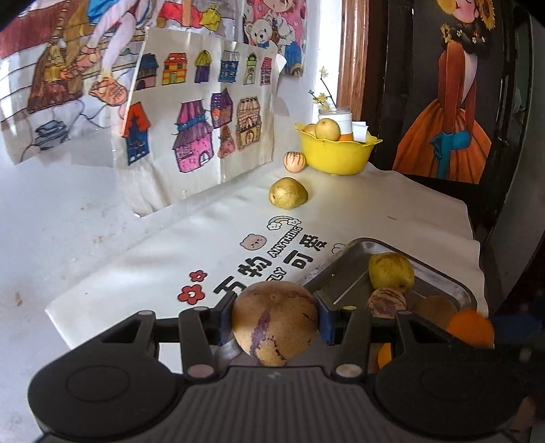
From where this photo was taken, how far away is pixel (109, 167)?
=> 265 millimetres
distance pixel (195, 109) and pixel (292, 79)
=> 316 millimetres
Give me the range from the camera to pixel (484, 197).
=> 1023 millimetres
